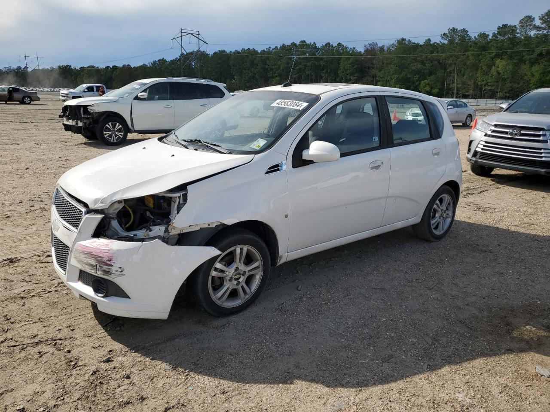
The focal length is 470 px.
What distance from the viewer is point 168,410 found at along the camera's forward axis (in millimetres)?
2848

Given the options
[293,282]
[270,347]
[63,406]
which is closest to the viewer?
[63,406]

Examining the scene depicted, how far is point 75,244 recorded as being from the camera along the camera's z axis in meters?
3.42

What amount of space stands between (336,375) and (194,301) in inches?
48.5

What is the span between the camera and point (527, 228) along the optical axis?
6723 mm

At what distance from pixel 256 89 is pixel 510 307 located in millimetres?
3483

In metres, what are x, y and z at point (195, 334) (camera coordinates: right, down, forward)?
(-0.62, 1.01, 3.66)

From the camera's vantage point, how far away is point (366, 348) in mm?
3545

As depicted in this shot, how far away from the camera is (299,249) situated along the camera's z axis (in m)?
4.32

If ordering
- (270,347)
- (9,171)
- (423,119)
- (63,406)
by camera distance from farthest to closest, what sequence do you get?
(9,171) > (423,119) > (270,347) > (63,406)

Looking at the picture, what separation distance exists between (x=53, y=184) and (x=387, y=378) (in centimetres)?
714

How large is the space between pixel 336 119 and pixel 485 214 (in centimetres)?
405

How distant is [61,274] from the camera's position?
370 centimetres

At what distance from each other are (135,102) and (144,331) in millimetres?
11326

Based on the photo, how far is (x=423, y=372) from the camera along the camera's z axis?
3.28 meters

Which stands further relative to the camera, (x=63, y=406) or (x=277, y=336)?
(x=277, y=336)

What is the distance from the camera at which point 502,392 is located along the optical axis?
3.10 metres

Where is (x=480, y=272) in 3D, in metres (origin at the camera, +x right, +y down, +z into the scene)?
(2.24, 0.73, 5.10)

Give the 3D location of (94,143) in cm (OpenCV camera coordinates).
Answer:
(-545, -188, 1412)

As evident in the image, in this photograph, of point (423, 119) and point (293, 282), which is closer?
point (293, 282)

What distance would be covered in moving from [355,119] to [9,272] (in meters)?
3.75

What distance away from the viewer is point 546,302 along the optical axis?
4.45 metres
